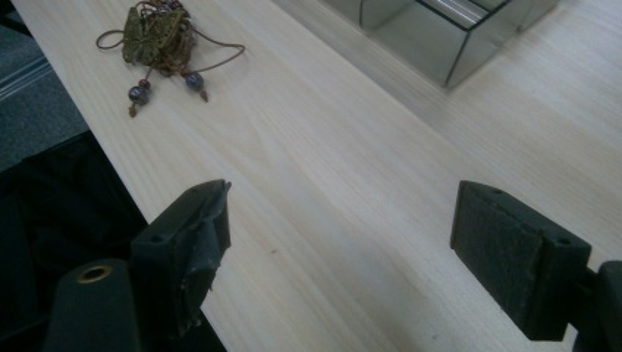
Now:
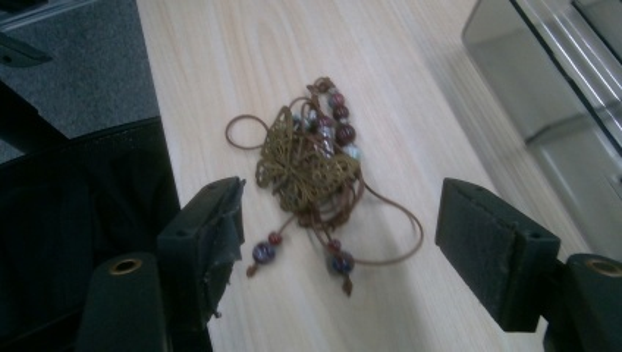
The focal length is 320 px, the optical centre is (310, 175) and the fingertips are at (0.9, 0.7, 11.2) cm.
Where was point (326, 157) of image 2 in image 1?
[162, 16]
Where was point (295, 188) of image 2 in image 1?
[148, 47]
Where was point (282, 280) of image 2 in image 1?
[159, 112]
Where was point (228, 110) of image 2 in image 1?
[95, 32]
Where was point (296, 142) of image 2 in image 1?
[143, 22]
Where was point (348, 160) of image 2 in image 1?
[177, 11]
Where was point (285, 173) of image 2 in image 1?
[140, 42]
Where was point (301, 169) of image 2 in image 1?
[149, 34]
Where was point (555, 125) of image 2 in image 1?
out of view
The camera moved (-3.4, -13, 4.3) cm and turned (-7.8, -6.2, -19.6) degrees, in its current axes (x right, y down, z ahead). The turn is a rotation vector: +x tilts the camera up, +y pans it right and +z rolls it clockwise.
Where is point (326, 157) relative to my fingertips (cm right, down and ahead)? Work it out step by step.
Same point in image 1: (162, 16)
Lens distortion: small
Without the rotation = (162, 16) rotated by (7.8, 6.2, 19.6) degrees = (262, -73)
Shift in y = -73 − 157 = -230 px
Pixels from centre = -73 − 175 = -248 px
Depth = (focal length × move down − pixels from centre × move ahead) ÷ shift = (320 × (-13) − (-248) × 4.3) ÷ (-230) = (-4160 − (-1066.4)) ÷ (-230) = -3093.6 ÷ (-230) = 13.5 cm
Right of the camera = (x − centre x) × depth ÷ focal length = (326 − 310) × 13.5 ÷ 320 = 0.7 cm
Down from the camera = (y − centre y) × depth ÷ focal length = (157 − 175) × 13.5 ÷ 320 = -0.8 cm
From the fingertips = (right, down, depth) − fingertips = (0.7, -0.8, 13.5) − (0.9, 0.7, 11.2) = (-0.2, -1.5, 2.3) cm
Between the fingers? no
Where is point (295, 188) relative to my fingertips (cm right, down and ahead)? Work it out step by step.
Same point in image 1: (148, 47)
Lens distortion: small
Without the rotation = (148, 47) rotated by (7.8, 6.2, 19.6) degrees = (239, -44)
Shift in y = -44 − 188 = -232 px
Pixels from centre = -44 − 175 = -219 px
Depth = (focal length × move down − pixels from centre × move ahead) ÷ shift = (320 × (-13) − (-219) × 4.3) ÷ (-232) = (-4160 − (-941.7)) ÷ (-232) = -3218.3 ÷ (-232) = 13.9 cm
Right of the camera = (x − centre x) × depth ÷ focal length = (295 − 310) × 13.9 ÷ 320 = -0.7 cm
Down from the camera = (y − centre y) × depth ÷ focal length = (188 − 175) × 13.9 ÷ 320 = 0.6 cm
From the fingertips = (right, down, depth) − fingertips = (-0.7, 0.6, 13.9) − (0.9, 0.7, 11.2) = (-1.6, -0.1, 2.7) cm
Between the fingers? no
